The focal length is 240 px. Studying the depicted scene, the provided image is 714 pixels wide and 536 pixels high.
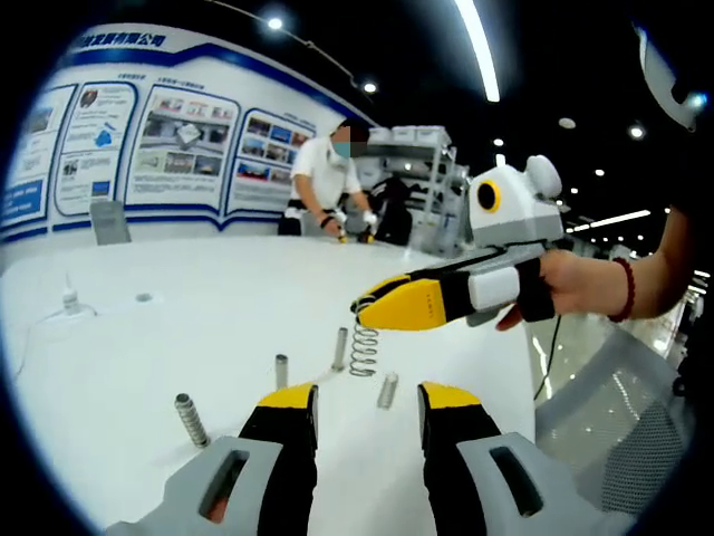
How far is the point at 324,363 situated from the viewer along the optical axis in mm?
289

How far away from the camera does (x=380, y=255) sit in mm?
1221

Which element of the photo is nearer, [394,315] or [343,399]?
[394,315]

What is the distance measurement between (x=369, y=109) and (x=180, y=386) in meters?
4.015

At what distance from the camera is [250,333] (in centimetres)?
31.3

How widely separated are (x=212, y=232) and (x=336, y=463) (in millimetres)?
2335

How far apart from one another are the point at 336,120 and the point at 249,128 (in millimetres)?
1323

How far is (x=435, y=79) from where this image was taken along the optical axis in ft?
7.209

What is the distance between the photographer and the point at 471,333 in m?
0.454

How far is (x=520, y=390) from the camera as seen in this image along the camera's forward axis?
10.44 inches

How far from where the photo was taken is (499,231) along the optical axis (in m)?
0.164

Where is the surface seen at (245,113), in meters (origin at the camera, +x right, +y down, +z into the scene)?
(-1.142, -1.556, 1.695)

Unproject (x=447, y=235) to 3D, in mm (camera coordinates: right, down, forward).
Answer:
(1324, -604, 3509)

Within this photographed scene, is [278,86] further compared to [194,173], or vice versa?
[278,86]

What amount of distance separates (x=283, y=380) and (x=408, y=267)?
35.40 inches

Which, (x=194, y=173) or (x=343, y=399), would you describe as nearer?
(x=343, y=399)

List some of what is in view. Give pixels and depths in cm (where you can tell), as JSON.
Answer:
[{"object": "loose spring", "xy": [387, 389], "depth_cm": 24.6}, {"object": "bare upright pin", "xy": [340, 350], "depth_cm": 27.2}, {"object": "small metal spring", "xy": [363, 350]}]

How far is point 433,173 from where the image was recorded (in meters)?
2.039
